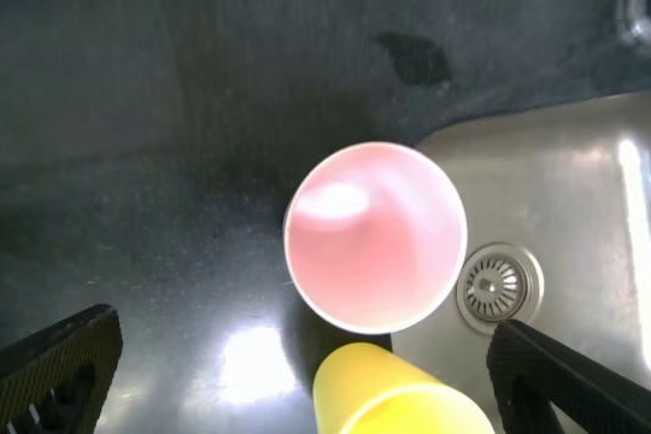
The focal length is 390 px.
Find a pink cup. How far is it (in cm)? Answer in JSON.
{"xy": [375, 235], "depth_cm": 21.4}
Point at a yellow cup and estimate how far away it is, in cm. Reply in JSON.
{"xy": [397, 392], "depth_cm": 15.7}
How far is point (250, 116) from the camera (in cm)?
23.2
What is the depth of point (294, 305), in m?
0.238
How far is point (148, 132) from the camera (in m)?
0.224
